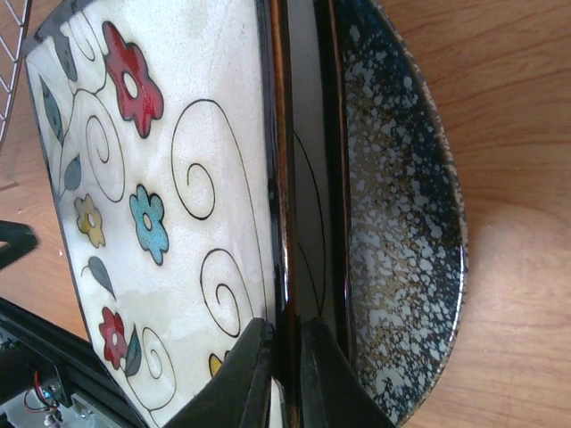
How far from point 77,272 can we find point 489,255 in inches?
9.54

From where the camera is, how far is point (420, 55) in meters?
0.120

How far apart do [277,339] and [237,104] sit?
6.0 cm

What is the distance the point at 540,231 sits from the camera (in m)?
0.114

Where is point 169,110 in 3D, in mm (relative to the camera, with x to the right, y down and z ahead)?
(-38, -34, 116)

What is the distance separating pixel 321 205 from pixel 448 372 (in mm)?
93

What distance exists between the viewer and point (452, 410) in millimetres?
149

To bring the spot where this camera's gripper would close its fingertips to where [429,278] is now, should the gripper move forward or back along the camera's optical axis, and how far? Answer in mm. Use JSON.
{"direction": "forward", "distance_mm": 27}

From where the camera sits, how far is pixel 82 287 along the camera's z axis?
0.235 metres

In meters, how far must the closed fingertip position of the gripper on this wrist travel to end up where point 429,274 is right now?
0.057

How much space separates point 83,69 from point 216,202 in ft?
0.338

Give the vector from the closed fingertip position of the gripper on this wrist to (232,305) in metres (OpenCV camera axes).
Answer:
(-0.019, -0.001, 0.023)

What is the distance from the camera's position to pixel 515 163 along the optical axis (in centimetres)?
11.3

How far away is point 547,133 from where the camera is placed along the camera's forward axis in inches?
4.18

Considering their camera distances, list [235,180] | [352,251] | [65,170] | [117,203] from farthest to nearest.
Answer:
[65,170], [117,203], [352,251], [235,180]

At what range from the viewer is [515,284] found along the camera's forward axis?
0.402ft

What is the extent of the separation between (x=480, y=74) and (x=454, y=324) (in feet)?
0.270

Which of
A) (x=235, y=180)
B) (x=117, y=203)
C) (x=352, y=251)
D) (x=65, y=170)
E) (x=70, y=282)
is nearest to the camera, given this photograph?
(x=235, y=180)

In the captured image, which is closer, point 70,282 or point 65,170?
point 65,170

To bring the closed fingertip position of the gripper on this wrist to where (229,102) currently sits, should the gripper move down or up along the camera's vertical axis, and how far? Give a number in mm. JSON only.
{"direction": "up", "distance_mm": 62}

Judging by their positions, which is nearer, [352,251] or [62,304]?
[352,251]

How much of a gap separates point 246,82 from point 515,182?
0.304ft

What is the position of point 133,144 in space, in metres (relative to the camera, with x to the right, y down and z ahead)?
(-0.063, -0.028, 0.143)

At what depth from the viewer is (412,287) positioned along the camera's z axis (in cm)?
13.0

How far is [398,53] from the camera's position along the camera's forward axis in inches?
4.08

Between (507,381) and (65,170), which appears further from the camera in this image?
(65,170)

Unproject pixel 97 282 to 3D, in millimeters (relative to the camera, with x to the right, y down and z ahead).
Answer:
(-118, 44, 218)
